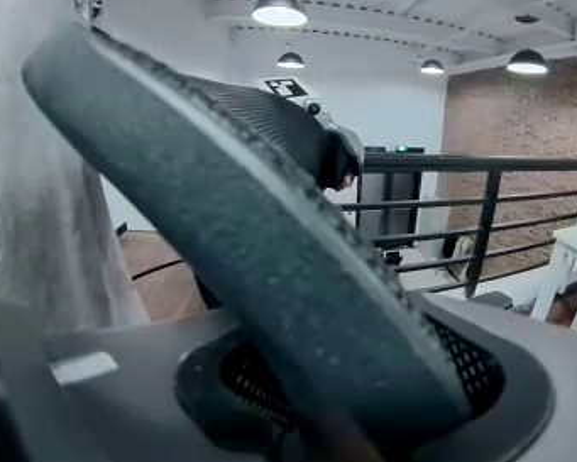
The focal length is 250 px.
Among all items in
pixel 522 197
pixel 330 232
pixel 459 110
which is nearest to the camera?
pixel 330 232

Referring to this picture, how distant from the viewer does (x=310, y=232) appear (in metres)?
0.066

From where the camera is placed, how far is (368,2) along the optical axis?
2753mm

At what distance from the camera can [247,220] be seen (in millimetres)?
69

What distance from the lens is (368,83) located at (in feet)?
16.284

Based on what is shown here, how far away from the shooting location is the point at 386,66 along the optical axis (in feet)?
15.493

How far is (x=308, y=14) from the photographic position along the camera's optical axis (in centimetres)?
316.1

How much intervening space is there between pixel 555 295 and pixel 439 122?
5.613 metres

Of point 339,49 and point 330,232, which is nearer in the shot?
point 330,232

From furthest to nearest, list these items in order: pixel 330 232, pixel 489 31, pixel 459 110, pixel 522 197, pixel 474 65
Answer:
pixel 459 110 > pixel 474 65 > pixel 489 31 > pixel 522 197 > pixel 330 232

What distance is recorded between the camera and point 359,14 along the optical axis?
3.063 m

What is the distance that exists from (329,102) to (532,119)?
4229 millimetres

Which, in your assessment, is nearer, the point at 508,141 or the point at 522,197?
the point at 522,197

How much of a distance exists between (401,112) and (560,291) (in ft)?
17.610

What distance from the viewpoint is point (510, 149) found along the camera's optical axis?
3287 mm

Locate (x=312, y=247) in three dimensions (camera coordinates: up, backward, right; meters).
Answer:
(-0.004, -0.067, 0.006)

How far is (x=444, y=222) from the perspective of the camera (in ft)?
19.733

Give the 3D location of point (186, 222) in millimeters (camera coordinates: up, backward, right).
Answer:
(2, -76, -29)

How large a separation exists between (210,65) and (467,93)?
5.476 metres

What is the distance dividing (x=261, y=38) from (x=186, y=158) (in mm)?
6173

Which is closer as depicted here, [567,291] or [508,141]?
[567,291]

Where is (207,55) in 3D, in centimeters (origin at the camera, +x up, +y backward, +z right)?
(280.5, -375.5, -153.9)

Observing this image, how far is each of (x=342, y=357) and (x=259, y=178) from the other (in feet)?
0.182
